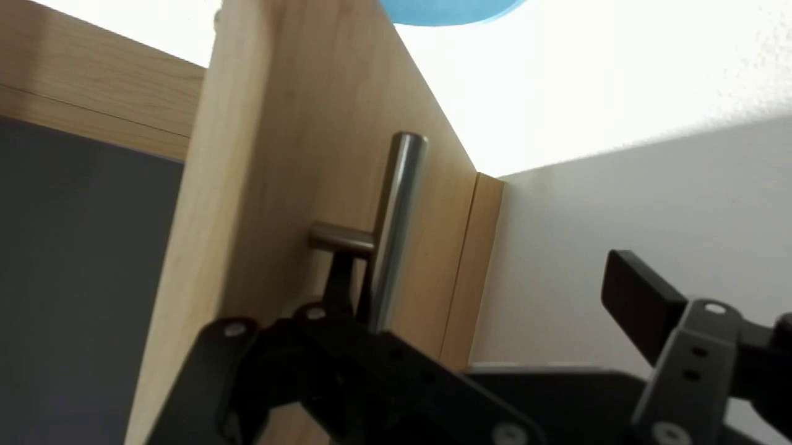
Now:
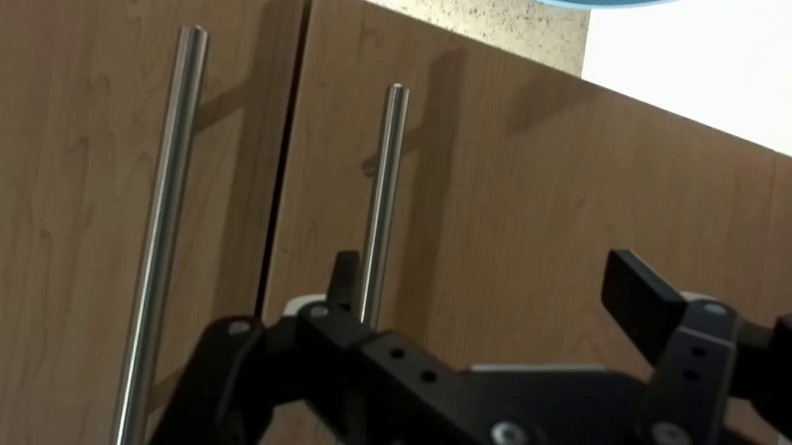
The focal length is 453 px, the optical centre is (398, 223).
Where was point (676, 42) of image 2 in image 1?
[440, 67]
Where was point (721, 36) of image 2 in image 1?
[468, 70]
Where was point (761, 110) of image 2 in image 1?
[483, 137]
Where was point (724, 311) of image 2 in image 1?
on the gripper
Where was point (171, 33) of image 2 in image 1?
out of view
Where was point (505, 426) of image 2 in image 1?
on the gripper
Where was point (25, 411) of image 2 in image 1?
out of view
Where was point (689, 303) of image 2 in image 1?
on the gripper
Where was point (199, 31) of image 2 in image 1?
out of view
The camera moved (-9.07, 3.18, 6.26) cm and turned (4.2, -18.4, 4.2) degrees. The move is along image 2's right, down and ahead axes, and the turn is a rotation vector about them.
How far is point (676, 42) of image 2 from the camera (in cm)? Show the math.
In image 1: (440, 67)
Lens distortion: small
With the camera's turn undone = (440, 67) rotated by (-4.2, 18.4, -4.2) degrees = (582, 84)
Parallax in x = 582 - 676 = -94 px
Pixels from centre = 582 - 398 = 184 px
Depth = (focal length × move right - pixels from centre × move ahead) / parallax = (453 × (-9.07) - 184 × 6.26) / (-94) = (-4108.71 - 1151.84) / (-94) = -5260.55 / (-94) = 56.0 cm
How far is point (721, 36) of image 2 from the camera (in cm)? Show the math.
In image 1: (468, 70)
Lens distortion: small
With the camera's turn undone = (468, 70) rotated by (-4.2, 18.4, -4.2) degrees = (615, 82)
Parallax in x = 615 - 721 = -106 px
Pixels from centre = 615 - 398 = 217 px
Depth = (focal length × move right - pixels from centre × move ahead) / parallax = (453 × (-9.07) - 217 × 6.26) / (-106) = (-4108.71 - 1358.42) / (-106) = -5467.13 / (-106) = 51.6 cm
